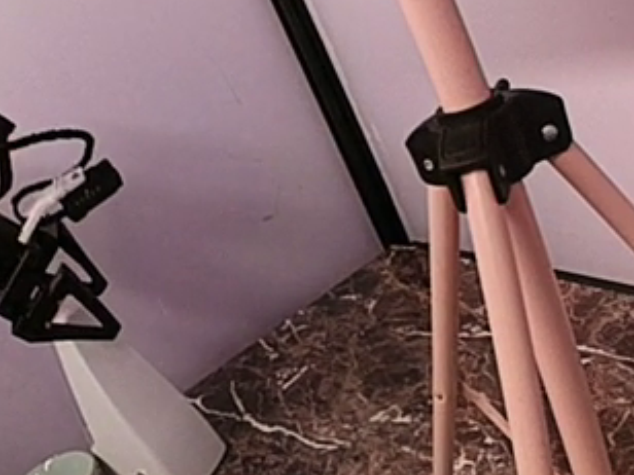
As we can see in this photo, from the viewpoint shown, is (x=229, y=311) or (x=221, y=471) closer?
(x=221, y=471)

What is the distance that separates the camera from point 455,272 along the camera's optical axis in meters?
0.310

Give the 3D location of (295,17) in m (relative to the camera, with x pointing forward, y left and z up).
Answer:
(0.885, 0.029, 0.285)

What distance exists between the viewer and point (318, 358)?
30.13 inches

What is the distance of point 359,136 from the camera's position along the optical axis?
3.095ft

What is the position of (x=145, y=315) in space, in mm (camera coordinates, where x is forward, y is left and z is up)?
(850, 212, -95)

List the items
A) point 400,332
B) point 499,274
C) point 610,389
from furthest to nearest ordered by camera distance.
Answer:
point 400,332, point 610,389, point 499,274

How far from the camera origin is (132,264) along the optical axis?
32.90 inches

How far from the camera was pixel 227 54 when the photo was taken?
0.867 m

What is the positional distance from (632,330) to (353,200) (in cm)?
48.6

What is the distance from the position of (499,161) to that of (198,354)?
713 millimetres

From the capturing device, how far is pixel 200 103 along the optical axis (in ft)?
2.819

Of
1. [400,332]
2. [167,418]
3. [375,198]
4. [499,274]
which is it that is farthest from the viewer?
[375,198]

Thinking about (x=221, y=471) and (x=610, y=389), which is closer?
(x=610, y=389)

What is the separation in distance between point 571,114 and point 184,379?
0.569 meters

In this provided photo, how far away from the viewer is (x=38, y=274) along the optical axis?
522 mm

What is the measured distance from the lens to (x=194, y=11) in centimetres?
84.1

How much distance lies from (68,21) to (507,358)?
70.7cm

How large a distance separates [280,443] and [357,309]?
8.97 inches

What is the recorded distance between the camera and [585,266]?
0.691 metres

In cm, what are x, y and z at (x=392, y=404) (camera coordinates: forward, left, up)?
(63.3, -6.9, -15.3)

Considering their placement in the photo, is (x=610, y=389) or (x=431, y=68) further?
(x=610, y=389)

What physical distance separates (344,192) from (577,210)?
1.241 ft
